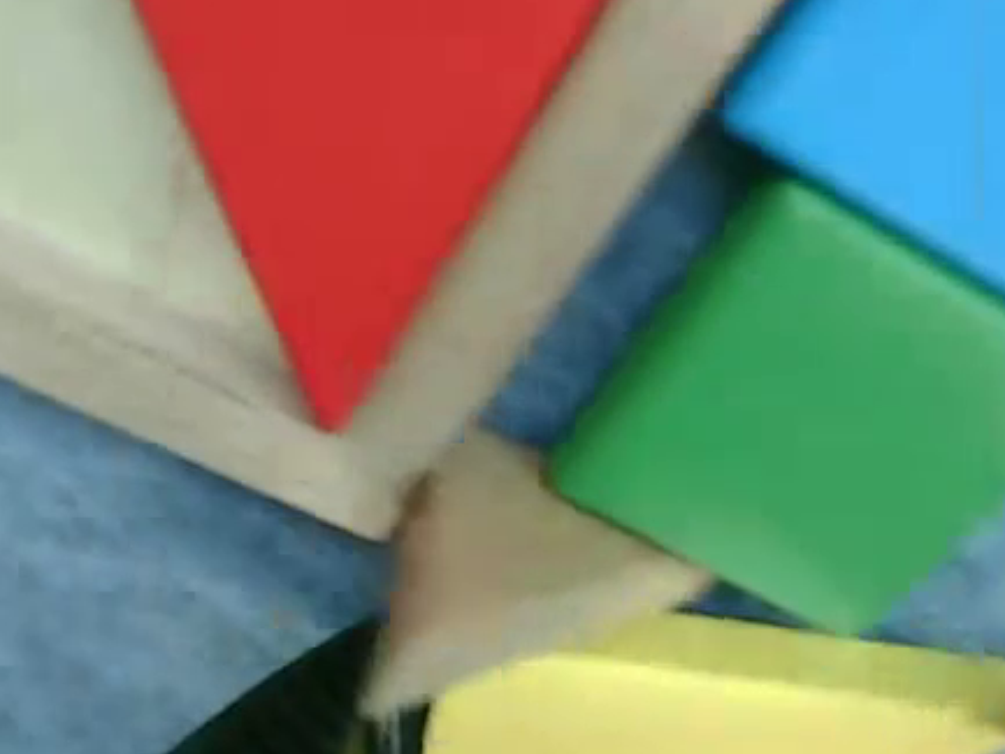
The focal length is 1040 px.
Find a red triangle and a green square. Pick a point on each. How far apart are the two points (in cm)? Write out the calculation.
Red triangle: at (363, 42), depth ≈ 7.2 cm
Green square: at (827, 407), depth ≈ 8.8 cm
Offset across the image ≈ 4.4 cm
Depth offset = 8.8 − 7.2 = 1.6 cm
Distance = √(offset across the image² + depth offset²) = √(4.4² + 1.6²) = 4.7 cm
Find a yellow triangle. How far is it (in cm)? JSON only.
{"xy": [674, 738], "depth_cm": 11.0}
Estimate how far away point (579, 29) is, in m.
0.071
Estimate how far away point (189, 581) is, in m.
0.117
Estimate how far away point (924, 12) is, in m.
0.070
